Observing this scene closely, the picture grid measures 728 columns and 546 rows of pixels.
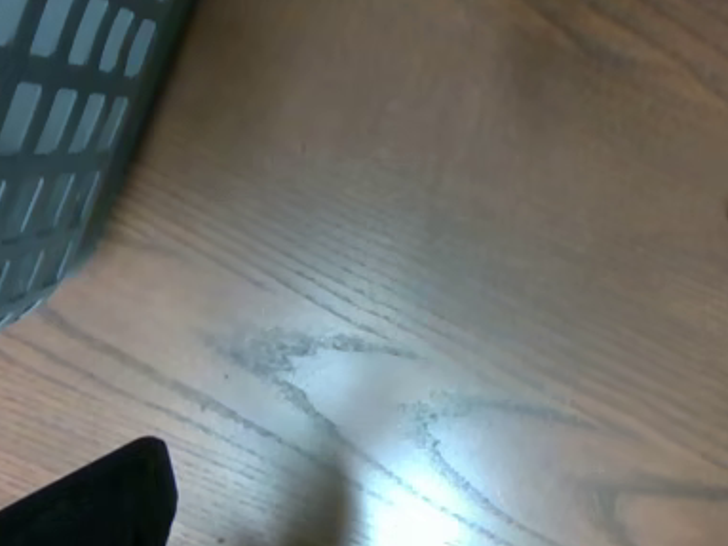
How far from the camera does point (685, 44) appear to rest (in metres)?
0.29

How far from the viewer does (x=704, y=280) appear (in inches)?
12.17

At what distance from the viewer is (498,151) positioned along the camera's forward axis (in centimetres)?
31.9

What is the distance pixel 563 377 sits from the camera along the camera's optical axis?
331 mm

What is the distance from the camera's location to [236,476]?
1.228 ft

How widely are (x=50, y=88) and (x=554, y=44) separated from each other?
225mm

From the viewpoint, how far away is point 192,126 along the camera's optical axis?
0.35m

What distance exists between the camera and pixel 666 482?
330 millimetres

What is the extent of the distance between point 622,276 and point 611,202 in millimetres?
41

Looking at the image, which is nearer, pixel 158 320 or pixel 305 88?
pixel 305 88

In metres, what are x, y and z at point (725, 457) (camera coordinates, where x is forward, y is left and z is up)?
(0.322, -0.203, -0.105)

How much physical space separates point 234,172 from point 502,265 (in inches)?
6.02

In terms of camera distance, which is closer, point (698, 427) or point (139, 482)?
point (139, 482)

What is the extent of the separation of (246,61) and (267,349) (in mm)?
155

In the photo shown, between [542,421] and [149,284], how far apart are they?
0.761ft

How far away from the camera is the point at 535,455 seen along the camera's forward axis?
0.34m

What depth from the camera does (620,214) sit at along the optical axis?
0.31 metres

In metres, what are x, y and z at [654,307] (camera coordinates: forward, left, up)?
(0.316, -0.158, -0.019)

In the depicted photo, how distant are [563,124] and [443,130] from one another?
6.3 centimetres

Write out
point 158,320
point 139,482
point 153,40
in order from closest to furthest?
point 139,482, point 153,40, point 158,320

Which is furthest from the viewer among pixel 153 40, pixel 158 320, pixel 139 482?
pixel 158 320

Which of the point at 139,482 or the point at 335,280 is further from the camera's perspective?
the point at 335,280

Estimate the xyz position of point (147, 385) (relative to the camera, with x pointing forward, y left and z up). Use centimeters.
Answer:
(37.5, 12.0, -6.3)
